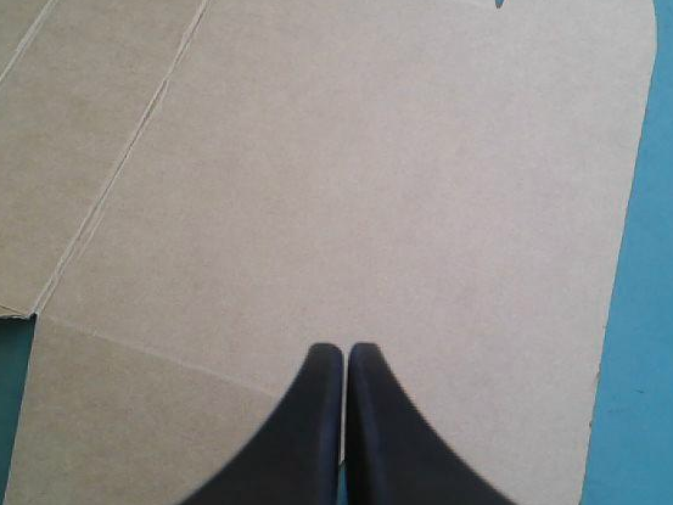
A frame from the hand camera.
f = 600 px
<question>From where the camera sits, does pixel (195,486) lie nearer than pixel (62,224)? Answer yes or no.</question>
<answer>yes</answer>
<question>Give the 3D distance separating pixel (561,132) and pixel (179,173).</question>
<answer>~224 mm</answer>
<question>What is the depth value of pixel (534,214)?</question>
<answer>~335 mm</answer>
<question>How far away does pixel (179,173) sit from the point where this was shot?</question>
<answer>~344 mm</answer>
